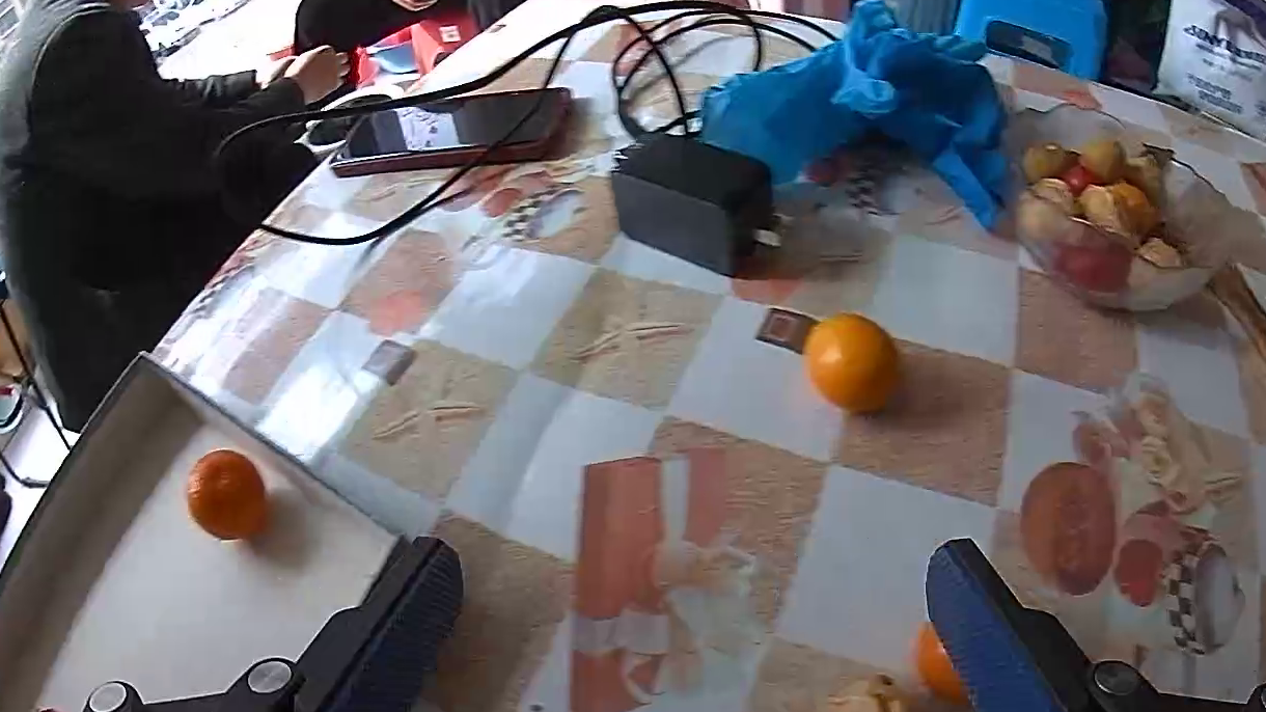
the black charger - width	0.071 m
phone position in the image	459,132
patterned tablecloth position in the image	687,386
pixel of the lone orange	850,360
